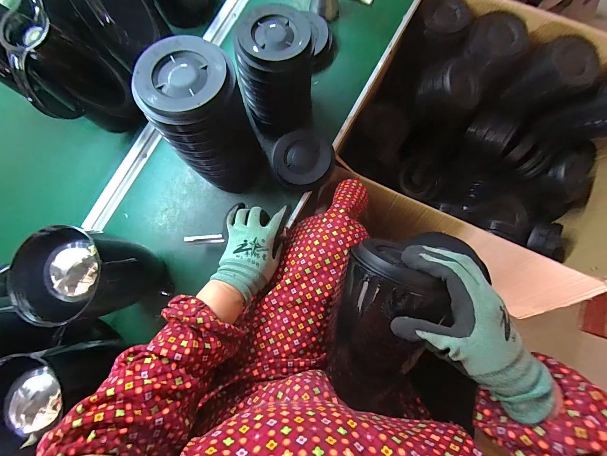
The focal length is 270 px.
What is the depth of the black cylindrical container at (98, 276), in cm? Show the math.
Edges: (7, 296), (161, 260)
True span ≈ 25.8 cm
Apparent span = √((161 − 7)² + (296 − 260)²) = 158 px
Depth = focal length × true span ÷ apparent span = 270 × 25.8 ÷ 158 = 44.1 cm
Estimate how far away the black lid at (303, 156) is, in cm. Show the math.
Edges: (270, 160), (335, 160)
True span ≈ 12.4 cm
Apparent span = 335 − 270 = 65 px
Depth = focal length × true span ÷ apparent span = 270 × 12.4 ÷ 65 = 51.5 cm
